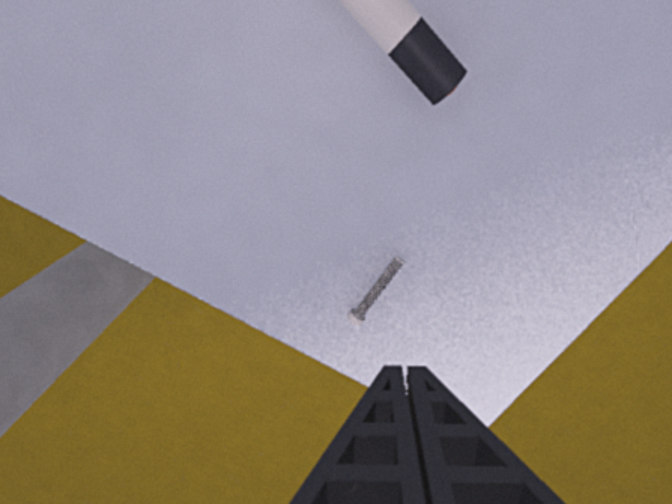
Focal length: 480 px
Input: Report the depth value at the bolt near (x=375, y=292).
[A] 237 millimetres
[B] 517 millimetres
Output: A
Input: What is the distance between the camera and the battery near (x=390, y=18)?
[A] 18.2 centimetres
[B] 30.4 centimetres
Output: A
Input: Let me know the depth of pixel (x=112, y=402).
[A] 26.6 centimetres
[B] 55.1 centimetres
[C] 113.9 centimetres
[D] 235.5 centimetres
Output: C
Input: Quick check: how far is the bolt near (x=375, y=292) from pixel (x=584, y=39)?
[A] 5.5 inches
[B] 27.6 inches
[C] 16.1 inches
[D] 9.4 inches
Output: A
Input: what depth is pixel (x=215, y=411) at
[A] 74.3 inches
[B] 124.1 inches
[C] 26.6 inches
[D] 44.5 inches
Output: D
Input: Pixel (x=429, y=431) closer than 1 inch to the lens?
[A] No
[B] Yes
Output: A
